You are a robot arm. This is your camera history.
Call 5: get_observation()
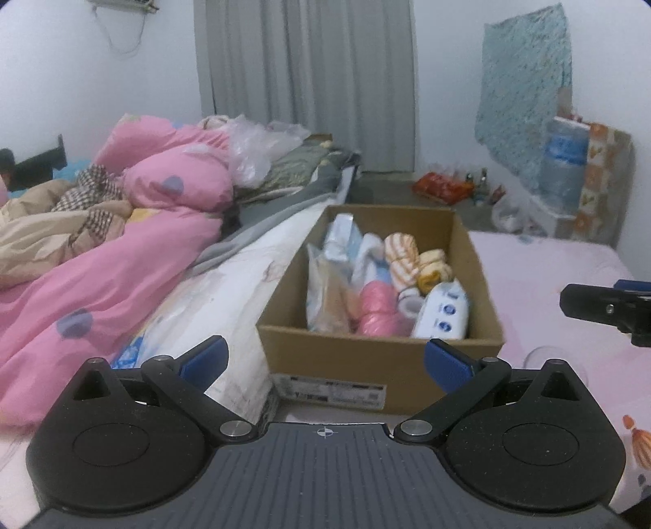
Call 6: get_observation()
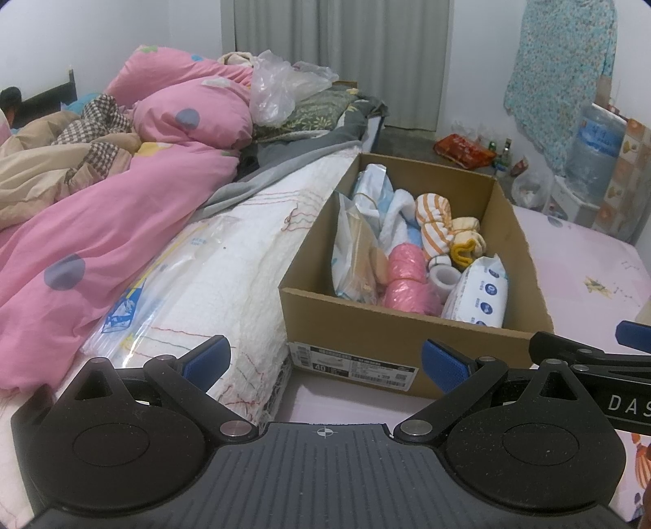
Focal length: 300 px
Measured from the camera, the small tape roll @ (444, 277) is 35.7 centimetres away.
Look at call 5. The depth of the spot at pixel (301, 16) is 209.2 centimetres.
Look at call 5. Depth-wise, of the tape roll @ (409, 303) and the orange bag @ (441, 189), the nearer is the tape roll.
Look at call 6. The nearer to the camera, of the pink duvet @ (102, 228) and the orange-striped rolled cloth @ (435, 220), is the pink duvet.
